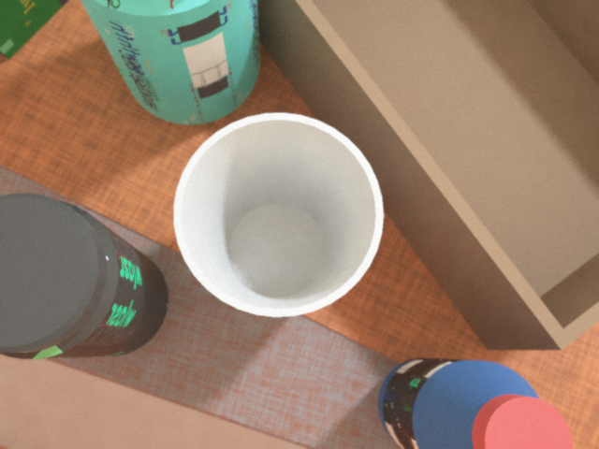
Which sits further from the lens, the cup at (278, 214) or the jar at (72, 283)?

The cup

Give me the range from the camera to the surface at (54, 9). [mm]

370 mm

Depth estimate for the surface at (445, 38), please. [mm]

379 mm

Tell me: the surface at (132, 398) or the surface at (94, 246), which is nearer the camera?

The surface at (94, 246)

